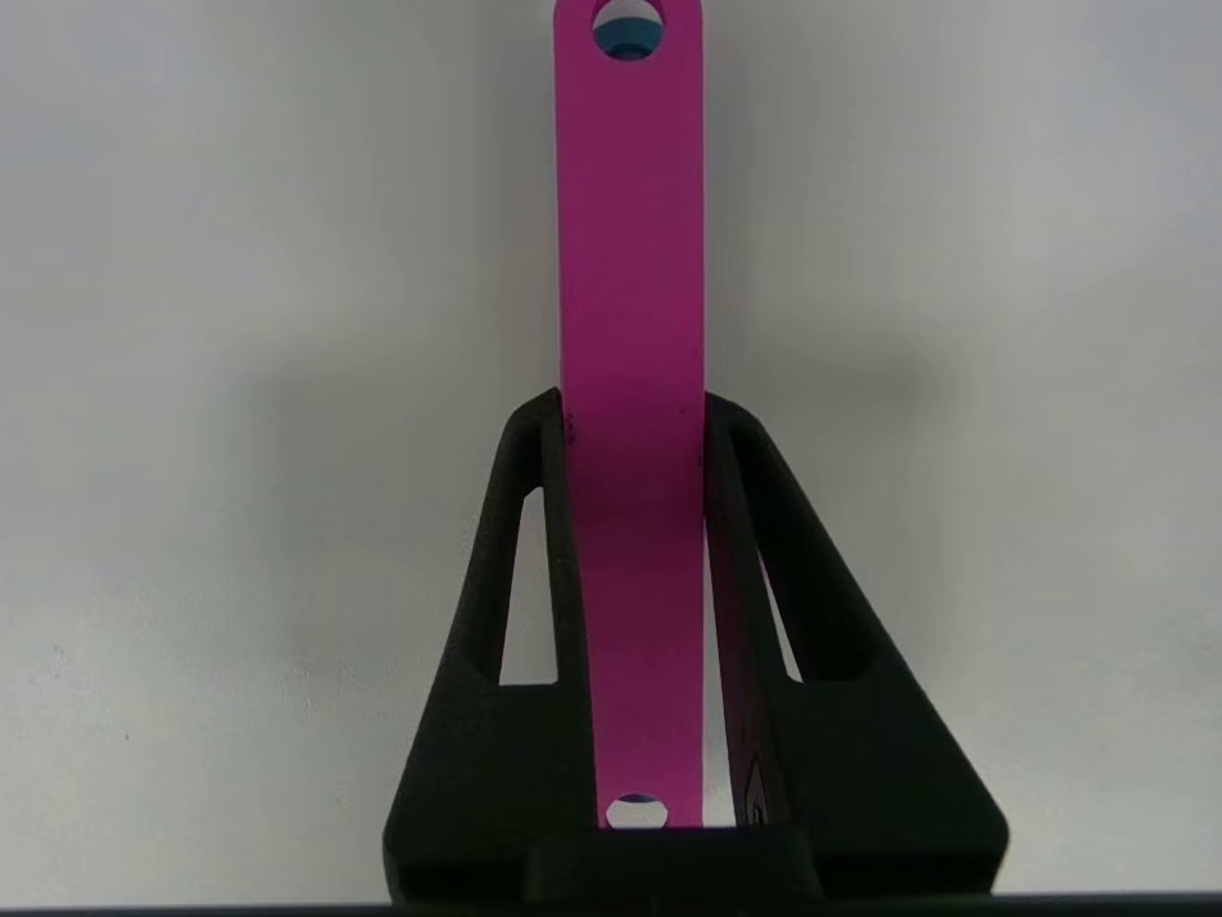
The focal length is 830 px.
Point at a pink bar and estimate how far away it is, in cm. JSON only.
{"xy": [628, 385], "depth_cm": 10.9}
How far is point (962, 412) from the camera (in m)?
0.13
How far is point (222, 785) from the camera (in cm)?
13.9
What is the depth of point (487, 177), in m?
0.13
